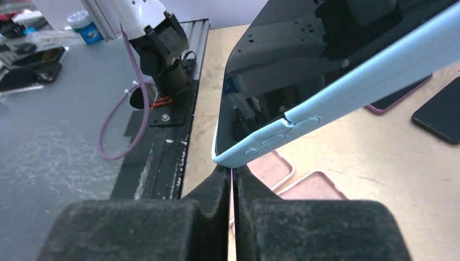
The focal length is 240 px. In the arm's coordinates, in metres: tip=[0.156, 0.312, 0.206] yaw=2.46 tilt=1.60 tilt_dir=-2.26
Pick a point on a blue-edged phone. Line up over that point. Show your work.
Blue-edged phone: at (301, 91)
Going straight down, the gripper lands at: (231, 158)
Offset right in the image ≈ 0.033 m
Offset up in the image ≈ -0.033 m (as if seen from straight overhead; perspective puts the point's pixel above the landing spot)
Image right, in the arm's axes = (cos(yaw), sin(yaw)) = (cos(2.46), sin(2.46)) = (-0.777, 0.630)
Image up, in the arm's axes = (-sin(yaw), cos(yaw)) = (-0.630, -0.777)
Move = offset right · image right + offset up · image up = 0.033 · (-0.777, 0.630) + (-0.033) · (-0.630, -0.777) = (-0.005, 0.046) m
New position = tip + move = (0.156, 0.312) + (-0.005, 0.046) = (0.151, 0.358) m
Length of the move = √((-0.005)² + 0.046²) = 0.046 m
Already lined up (within 0.02 m)? 0.046 ≥ 0.02, so no
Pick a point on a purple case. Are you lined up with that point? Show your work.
Purple case: at (376, 111)
Going straight down, the gripper lands at: (231, 158)
Offset right in the image ≈ 0.209 m
Offset up in the image ≈ 0.193 m
Image right, in the arm's axes = (cos(yaw), sin(yaw)) = (cos(2.46), sin(2.46)) = (-0.777, 0.630)
Image up, in the arm's axes = (-sin(yaw), cos(yaw)) = (-0.630, -0.777)
Move = offset right · image right + offset up · image up = 0.209 · (-0.777, 0.630) + 0.193 · (-0.630, -0.777) = (-0.284, -0.018) m
New position = tip + move = (0.156, 0.312) + (-0.284, -0.018) = (-0.128, 0.294) m
Length of the move = √((-0.284)² + (-0.018)²) = 0.285 m
Lined up (within 0.02 m)? 0.285 ≥ 0.02, so no
